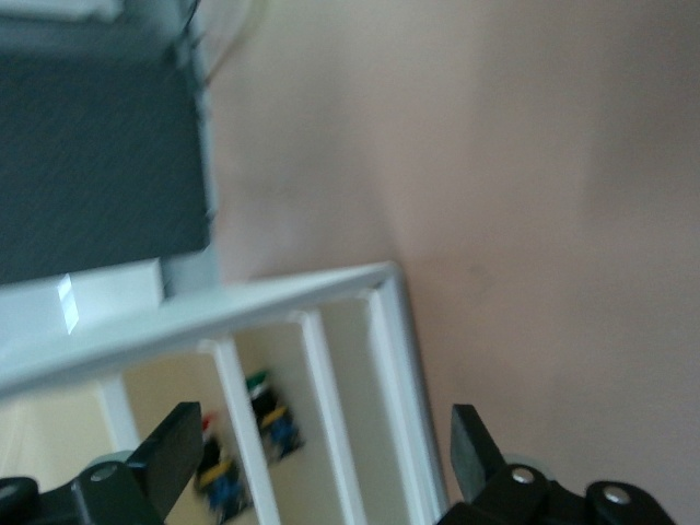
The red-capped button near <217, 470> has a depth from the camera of 324 mm.
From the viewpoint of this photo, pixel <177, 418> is 136 mm away.
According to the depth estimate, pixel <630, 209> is 211 mm from the camera.
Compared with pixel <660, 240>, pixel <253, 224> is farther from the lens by 367 mm.
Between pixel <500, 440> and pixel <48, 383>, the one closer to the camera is pixel <48, 383>.
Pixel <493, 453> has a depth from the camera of 116 mm.
